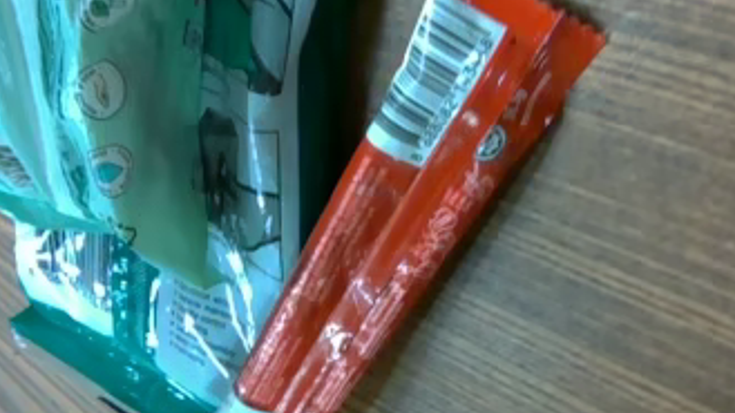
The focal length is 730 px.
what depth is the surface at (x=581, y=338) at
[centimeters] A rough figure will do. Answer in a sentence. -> The camera is 15cm from the surface at (x=581, y=338).
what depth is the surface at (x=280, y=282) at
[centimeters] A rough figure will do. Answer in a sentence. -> The camera is 18cm from the surface at (x=280, y=282).
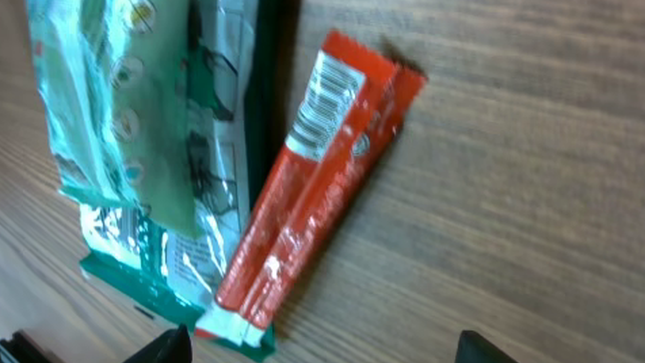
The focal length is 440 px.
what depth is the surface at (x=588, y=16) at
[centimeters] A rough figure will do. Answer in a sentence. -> The camera is 11cm from the surface at (x=588, y=16).
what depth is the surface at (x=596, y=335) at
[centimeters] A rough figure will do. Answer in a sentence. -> The camera is 13cm from the surface at (x=596, y=335).
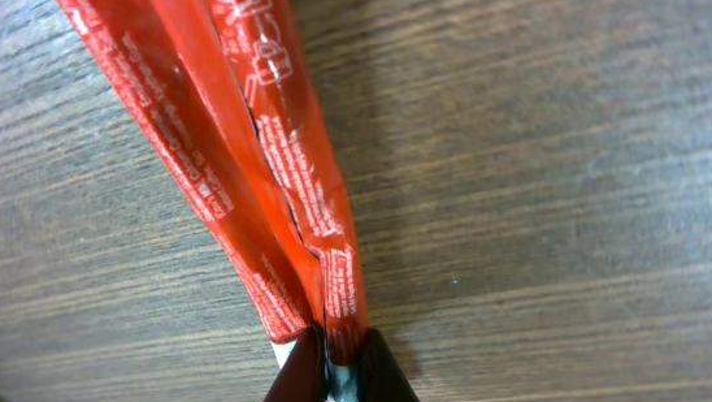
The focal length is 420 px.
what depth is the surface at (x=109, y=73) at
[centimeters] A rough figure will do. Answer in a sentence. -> The camera is 7cm from the surface at (x=109, y=73).
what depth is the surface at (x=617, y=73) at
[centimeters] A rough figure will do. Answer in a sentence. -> The camera is 6cm from the surface at (x=617, y=73).
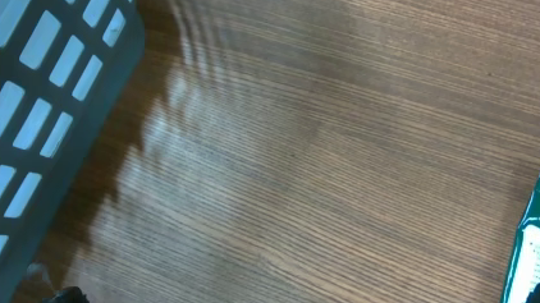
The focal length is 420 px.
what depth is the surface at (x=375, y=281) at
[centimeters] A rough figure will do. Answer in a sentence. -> The camera is 24cm from the surface at (x=375, y=281).
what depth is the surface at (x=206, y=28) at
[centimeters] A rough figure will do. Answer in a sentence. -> The camera is 31cm from the surface at (x=206, y=28).
